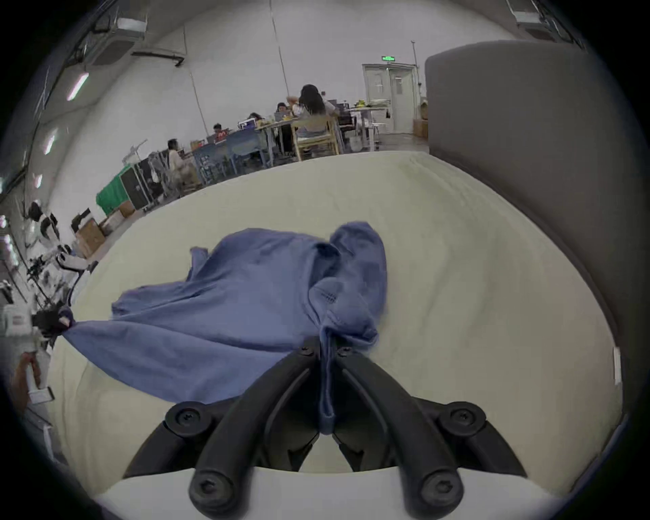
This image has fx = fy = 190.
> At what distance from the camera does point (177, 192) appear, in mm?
2952
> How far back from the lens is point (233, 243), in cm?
33.0
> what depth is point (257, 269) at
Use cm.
29.8
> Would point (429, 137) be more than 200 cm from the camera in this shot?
No
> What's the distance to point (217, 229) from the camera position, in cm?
47.5
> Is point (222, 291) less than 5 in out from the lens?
No
